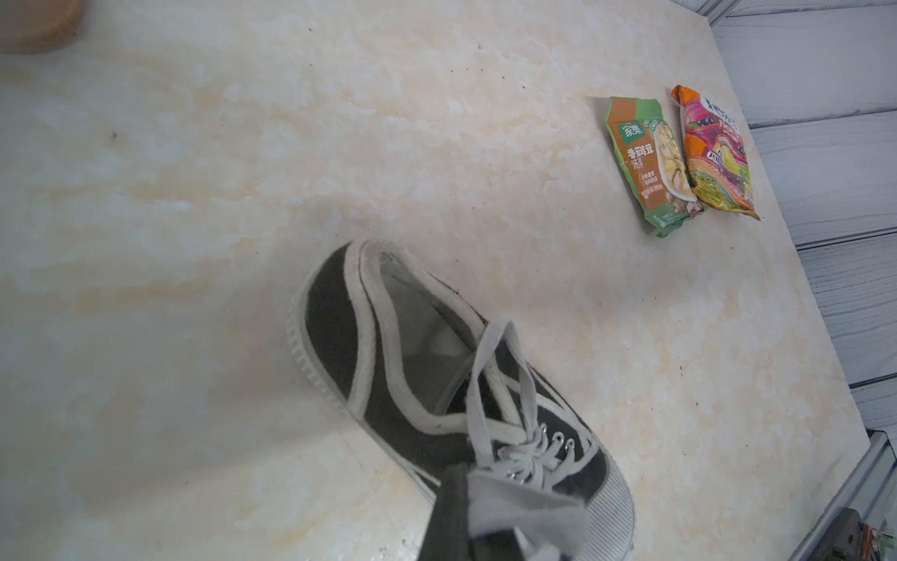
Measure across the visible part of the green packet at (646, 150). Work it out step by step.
Real size: about 14.5 cm
Endpoints: (624, 97), (679, 226)
Apparent size = sqrt((679 - 624)^2 + (226 - 97)^2) = 140 px
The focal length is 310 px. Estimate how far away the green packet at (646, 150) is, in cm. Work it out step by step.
Depth = focal length * real size / apparent size = 310 * 14.5 / 140 = 32.1 cm
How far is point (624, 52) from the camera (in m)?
0.398
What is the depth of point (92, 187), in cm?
14.8
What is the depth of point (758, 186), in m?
0.489
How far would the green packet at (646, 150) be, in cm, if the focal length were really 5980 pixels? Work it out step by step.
Depth = focal length * real size / apparent size = 5980 * 14.5 / 140 = 619.4 cm
